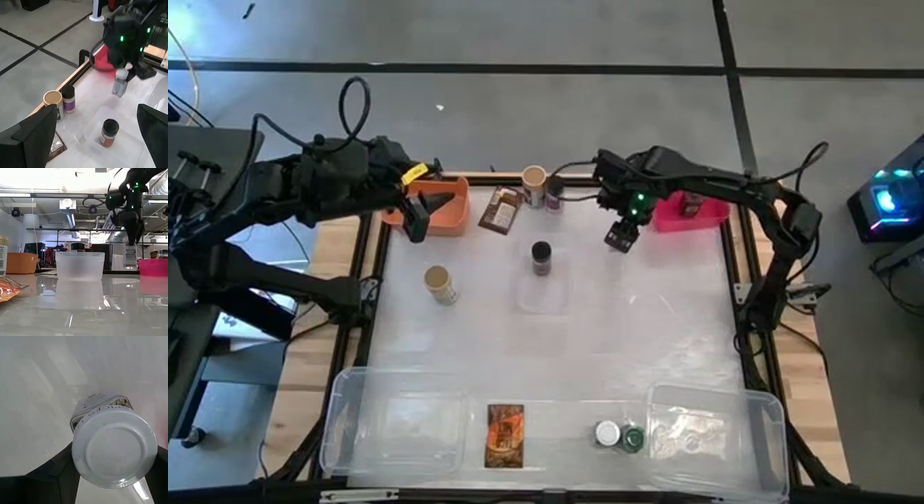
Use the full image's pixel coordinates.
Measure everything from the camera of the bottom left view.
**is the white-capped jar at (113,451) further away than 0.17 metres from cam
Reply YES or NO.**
NO

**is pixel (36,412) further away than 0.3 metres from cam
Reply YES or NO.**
NO

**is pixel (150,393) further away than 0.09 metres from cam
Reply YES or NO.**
YES

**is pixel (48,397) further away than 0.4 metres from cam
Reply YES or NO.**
NO

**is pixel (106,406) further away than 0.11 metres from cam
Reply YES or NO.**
NO

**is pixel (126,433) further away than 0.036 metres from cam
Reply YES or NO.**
YES

